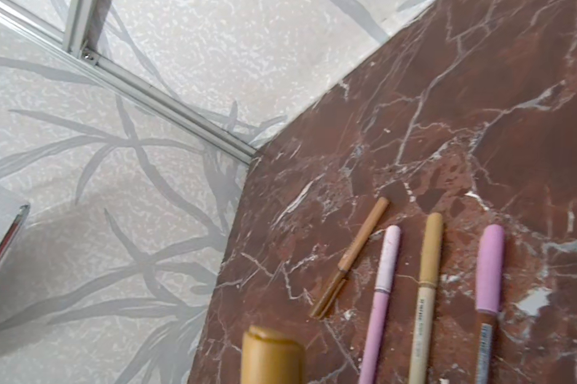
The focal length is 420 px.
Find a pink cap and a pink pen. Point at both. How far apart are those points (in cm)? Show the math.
Pink cap: pixel (492, 238), depth ≈ 28.9 cm
Pink pen: pixel (385, 276), depth ≈ 36.6 cm
Difference across the image ≈ 6.4 cm
Depth difference = 36.6 − 28.9 = 7.7 cm
Total distance = √(difference across the image² + depth difference²) = √(6.4² + 7.7²) = 10.0 cm
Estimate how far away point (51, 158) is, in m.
0.72
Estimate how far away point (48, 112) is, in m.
0.74
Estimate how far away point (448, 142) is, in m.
0.38
